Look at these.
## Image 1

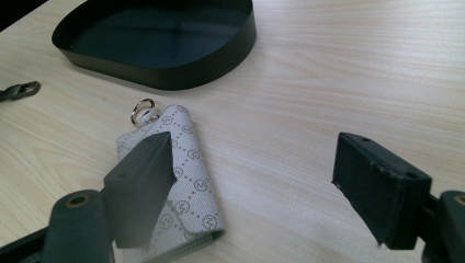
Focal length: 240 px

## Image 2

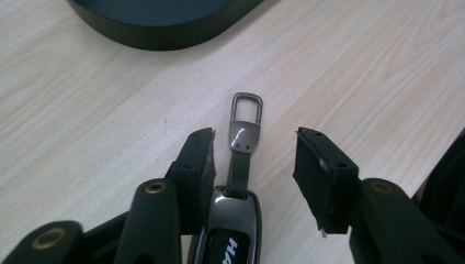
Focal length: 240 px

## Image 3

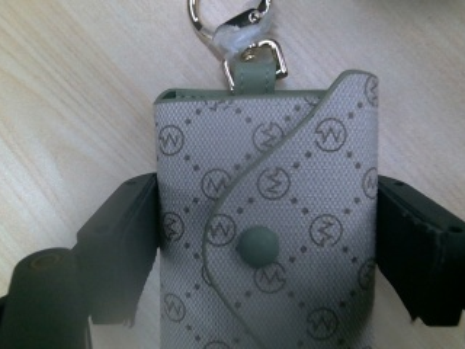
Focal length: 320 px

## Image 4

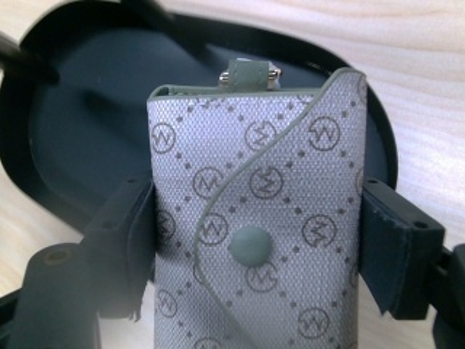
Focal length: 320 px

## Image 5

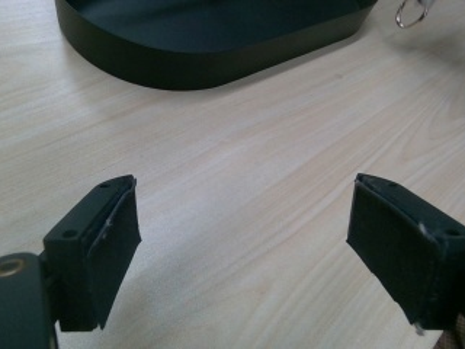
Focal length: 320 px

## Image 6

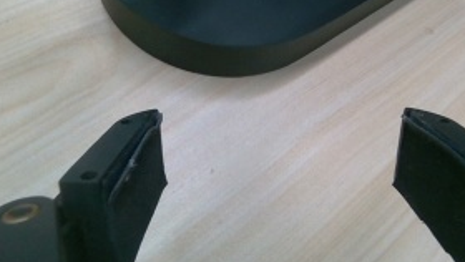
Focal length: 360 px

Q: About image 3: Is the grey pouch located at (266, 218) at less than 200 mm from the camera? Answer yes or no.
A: Yes
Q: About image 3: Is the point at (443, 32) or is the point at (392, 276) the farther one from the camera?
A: The point at (443, 32)
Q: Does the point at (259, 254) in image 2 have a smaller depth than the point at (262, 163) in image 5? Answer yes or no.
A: Yes
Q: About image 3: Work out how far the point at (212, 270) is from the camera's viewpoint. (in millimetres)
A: 78 mm
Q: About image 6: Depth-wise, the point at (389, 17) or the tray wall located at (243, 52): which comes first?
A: The tray wall located at (243, 52)
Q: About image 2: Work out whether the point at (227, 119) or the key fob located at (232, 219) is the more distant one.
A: The point at (227, 119)
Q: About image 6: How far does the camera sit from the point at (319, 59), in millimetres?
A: 208 mm
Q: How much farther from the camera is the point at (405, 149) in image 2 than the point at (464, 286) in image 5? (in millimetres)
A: 108 mm
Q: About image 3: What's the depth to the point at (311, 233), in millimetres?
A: 81 mm
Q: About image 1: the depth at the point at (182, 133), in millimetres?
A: 176 mm
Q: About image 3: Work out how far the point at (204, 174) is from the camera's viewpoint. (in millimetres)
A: 85 mm
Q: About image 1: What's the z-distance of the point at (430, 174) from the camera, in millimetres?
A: 144 mm
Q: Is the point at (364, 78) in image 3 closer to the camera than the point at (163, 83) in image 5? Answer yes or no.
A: Yes
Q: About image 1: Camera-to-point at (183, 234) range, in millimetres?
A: 136 mm
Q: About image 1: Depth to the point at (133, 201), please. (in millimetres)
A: 68 mm
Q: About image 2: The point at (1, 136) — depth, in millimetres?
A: 149 mm
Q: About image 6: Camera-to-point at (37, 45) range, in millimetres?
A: 185 mm
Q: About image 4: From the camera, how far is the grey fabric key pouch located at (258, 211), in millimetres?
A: 79 mm
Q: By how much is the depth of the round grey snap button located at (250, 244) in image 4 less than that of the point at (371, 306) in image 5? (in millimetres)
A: 78 mm
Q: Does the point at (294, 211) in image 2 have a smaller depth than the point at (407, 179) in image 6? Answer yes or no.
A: No
